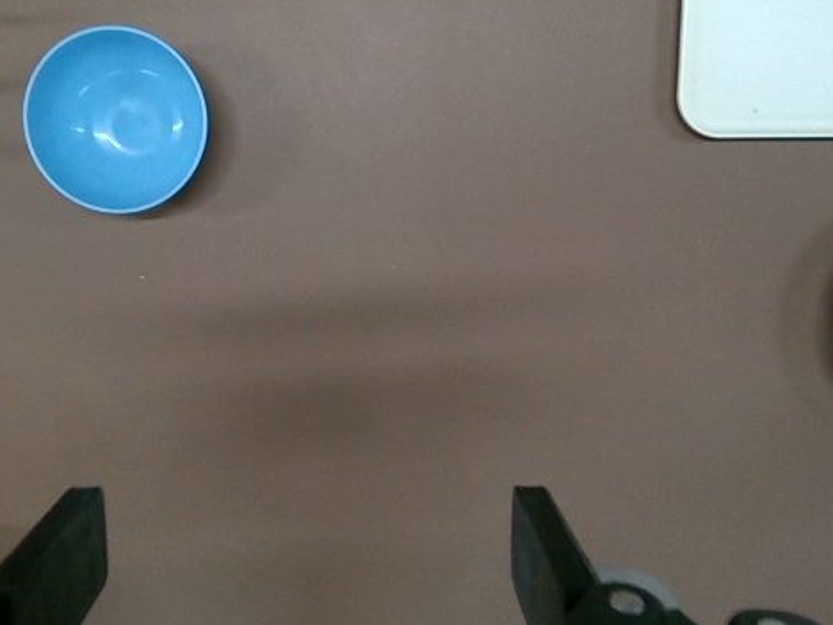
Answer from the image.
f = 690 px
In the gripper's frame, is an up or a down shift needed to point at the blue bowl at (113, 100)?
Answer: Up
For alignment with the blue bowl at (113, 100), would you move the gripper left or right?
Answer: Left
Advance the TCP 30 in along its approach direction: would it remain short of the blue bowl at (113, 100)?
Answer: No
